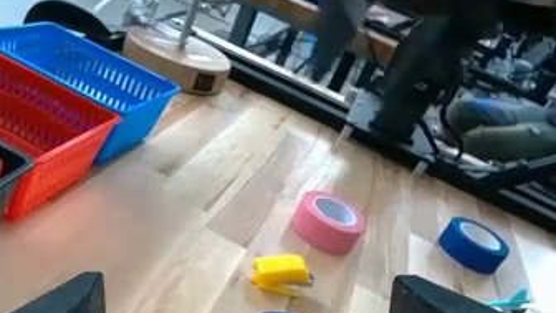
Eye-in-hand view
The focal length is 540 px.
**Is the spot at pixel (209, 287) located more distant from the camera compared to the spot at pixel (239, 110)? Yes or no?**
no

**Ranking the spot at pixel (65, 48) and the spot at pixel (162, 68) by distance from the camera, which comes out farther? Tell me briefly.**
My answer is the spot at pixel (162, 68).

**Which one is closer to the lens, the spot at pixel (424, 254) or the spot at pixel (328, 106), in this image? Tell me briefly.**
The spot at pixel (424, 254) is nearer the lens.

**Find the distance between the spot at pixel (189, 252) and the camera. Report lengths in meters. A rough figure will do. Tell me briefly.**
The depth is 0.38 m.

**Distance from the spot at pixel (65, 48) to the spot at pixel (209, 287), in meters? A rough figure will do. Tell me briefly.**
0.30 m

